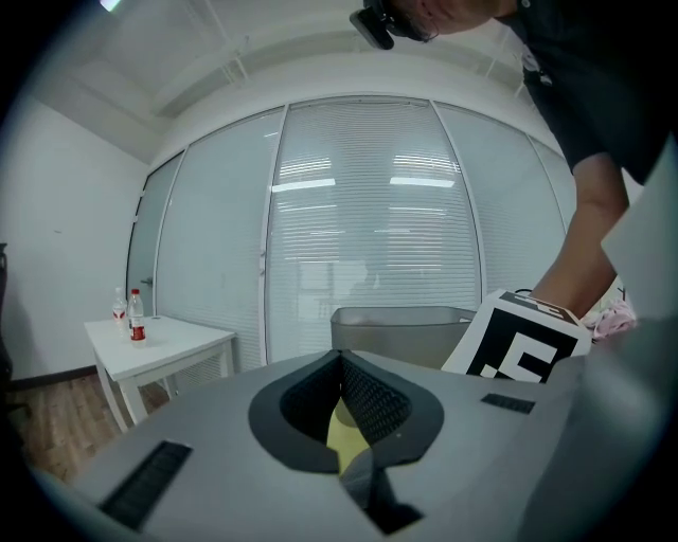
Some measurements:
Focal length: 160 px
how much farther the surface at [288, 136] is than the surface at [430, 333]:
59.2 centimetres.
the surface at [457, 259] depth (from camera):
67.5 centimetres.
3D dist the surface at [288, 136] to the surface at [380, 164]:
64.8 centimetres.
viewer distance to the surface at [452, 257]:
67.8 centimetres.
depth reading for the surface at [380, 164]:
75.5 centimetres.
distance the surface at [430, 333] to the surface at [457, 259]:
61.8 centimetres.
